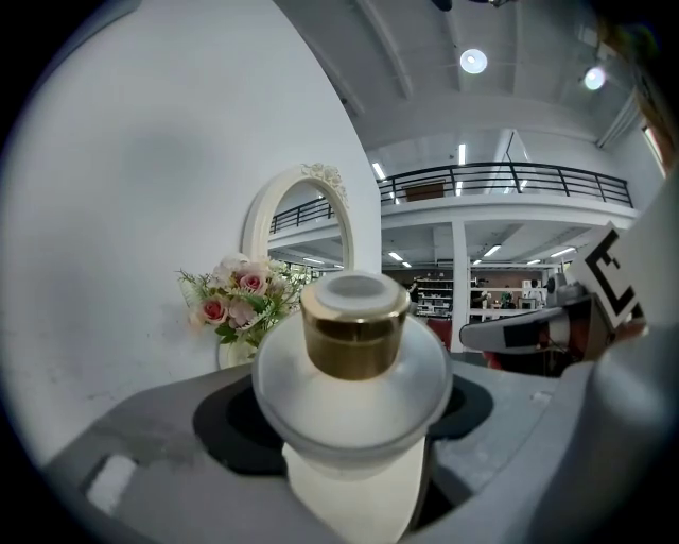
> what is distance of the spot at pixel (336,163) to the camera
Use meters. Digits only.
0.75
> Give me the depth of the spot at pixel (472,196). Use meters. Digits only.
2.23
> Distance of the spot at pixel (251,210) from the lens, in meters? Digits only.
0.37
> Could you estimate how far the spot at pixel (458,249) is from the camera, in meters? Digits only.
2.46
